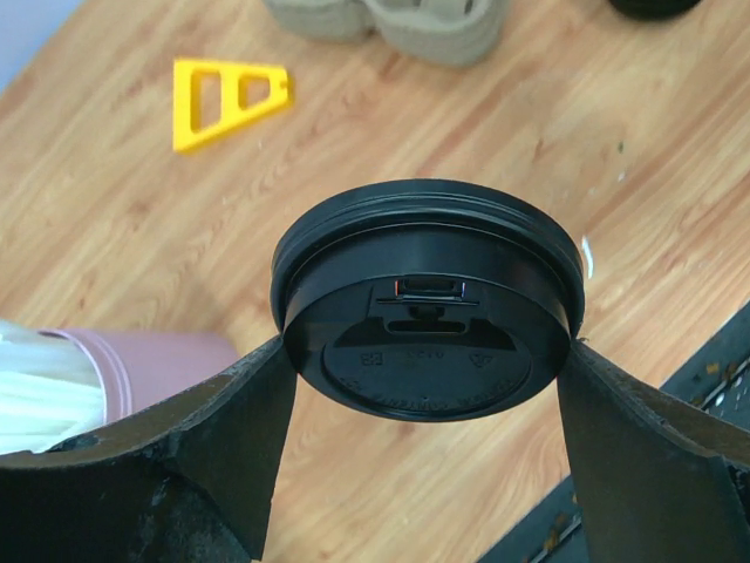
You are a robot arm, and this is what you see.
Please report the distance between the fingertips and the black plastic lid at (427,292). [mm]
41
